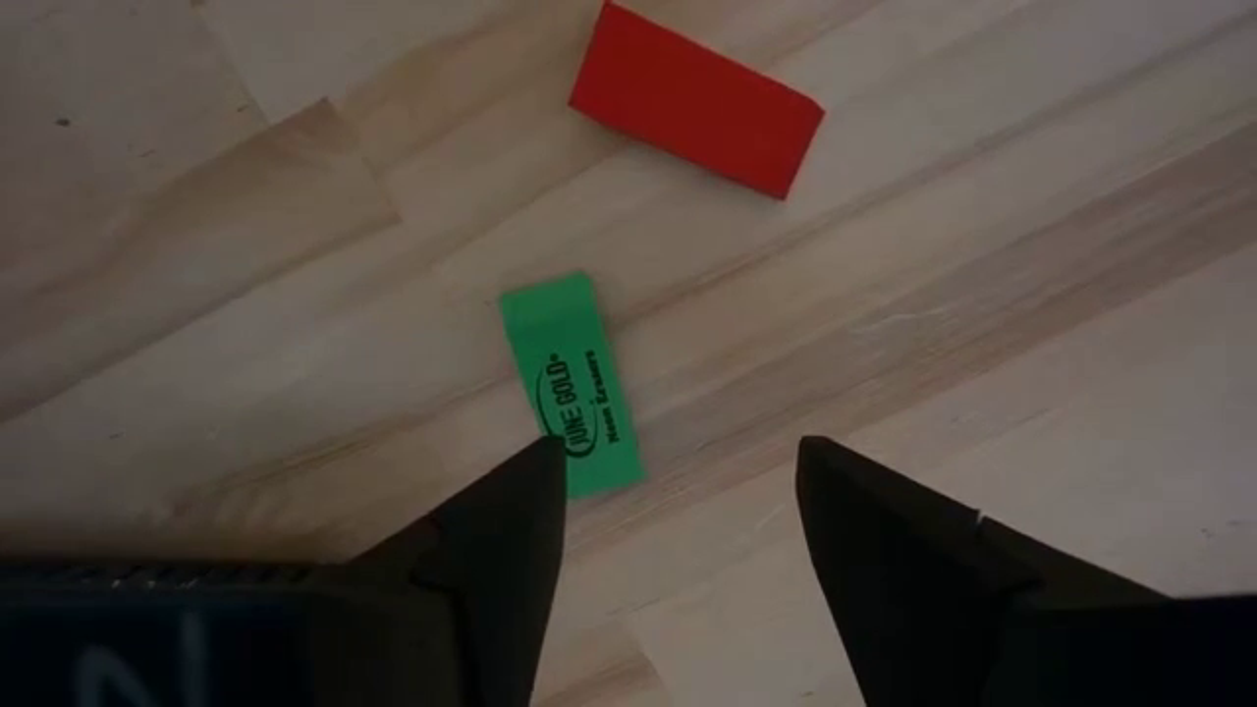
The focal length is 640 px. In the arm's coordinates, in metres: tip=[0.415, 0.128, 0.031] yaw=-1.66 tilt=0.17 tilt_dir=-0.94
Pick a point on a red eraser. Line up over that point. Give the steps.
Red eraser: at (696, 99)
Where the gripper would land: (654, 400)
Gap right in the picture ~ 0.006 m
Gap up in the picture ~ 0.065 m
Picture right, in the arm's axes = (cos(yaw), sin(yaw)) = (cos(-1.66), sin(-1.66)) = (-0.089, -0.996)
Picture up, in the arm's axes = (-sin(yaw), cos(yaw)) = (0.996, -0.089)
Move = gap right * picture right + gap up * picture up = 0.006 * (-0.089, -0.996) + 0.065 * (0.996, -0.089) = (0.064, -0.012) m
Target = tip + move = (0.415, 0.128) + (0.064, -0.012) = (0.479, 0.116) m
Distance to move = sqrt(0.064**2 + (-0.012)**2) = 0.065 m
Lined up before moving (within 0.02 m)? 0.065 >= 0.02, so no
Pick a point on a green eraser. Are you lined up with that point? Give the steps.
Green eraser: at (570, 381)
Where the gripper would land: (654, 400)
Gap right in the picture ~ -0.020 m
Gap up in the picture ~ 0.007 m
Picture right, in the arm's axes = (cos(yaw), sin(yaw)) = (cos(-1.66), sin(-1.66)) = (-0.089, -0.996)
Picture up, in the arm's axes = (-sin(yaw), cos(yaw)) = (0.996, -0.089)
Move = gap right * picture right + gap up * picture up = -0.020 * (-0.089, -0.996) + 0.007 * (0.996, -0.089) = (0.009, 0.019) m
Target = tip + move = (0.415, 0.128) + (0.009, 0.019) = (0.424, 0.147) m
Distance to move = sqrt(0.009**2 + 0.019**2) = 0.021 m
Lined up (within 0.02 m)? 0.021 >= 0.02, so no
